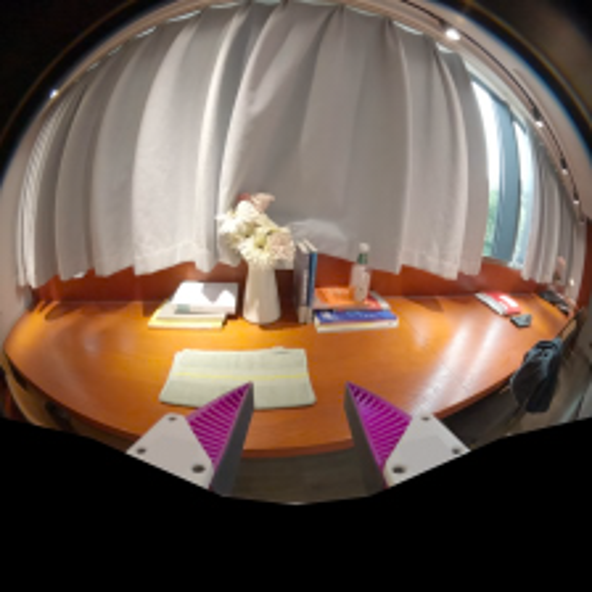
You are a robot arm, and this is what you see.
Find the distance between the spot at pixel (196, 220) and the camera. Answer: About 24.1 in.
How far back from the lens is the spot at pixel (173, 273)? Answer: Maybe 32.1 in.
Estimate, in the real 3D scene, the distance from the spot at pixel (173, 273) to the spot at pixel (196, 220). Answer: Roughly 12.2 in in a straight line.
